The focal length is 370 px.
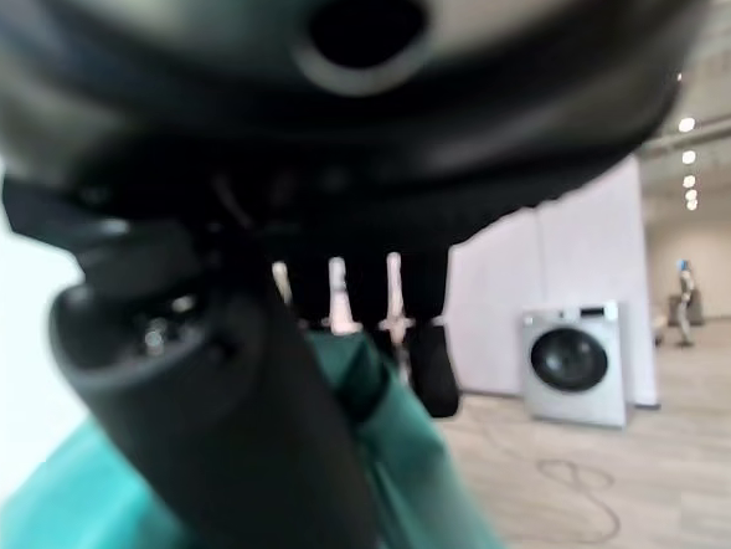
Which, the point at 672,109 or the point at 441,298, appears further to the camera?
the point at 441,298

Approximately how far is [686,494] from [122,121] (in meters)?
1.591

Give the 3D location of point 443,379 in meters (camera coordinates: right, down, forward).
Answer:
(0.024, 0.033, 0.115)

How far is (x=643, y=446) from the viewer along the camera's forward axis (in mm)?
1372

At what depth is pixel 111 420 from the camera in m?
0.053

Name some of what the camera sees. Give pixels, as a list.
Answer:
- teal cloth (53, 521)
- washing machine (575, 359)

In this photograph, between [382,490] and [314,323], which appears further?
[314,323]

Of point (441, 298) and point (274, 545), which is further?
point (441, 298)

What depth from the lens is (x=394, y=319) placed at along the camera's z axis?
12.2cm

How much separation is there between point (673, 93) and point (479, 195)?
0.107ft

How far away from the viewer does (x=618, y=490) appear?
114.7 cm

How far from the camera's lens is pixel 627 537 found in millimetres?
963

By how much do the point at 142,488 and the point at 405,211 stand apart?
7.7 centimetres

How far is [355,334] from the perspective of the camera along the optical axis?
85 millimetres

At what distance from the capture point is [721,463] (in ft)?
3.922

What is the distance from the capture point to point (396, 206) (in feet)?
0.206

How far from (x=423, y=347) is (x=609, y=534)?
127.5cm

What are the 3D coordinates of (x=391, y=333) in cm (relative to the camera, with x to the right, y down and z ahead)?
(0.8, 1.9, 11.9)
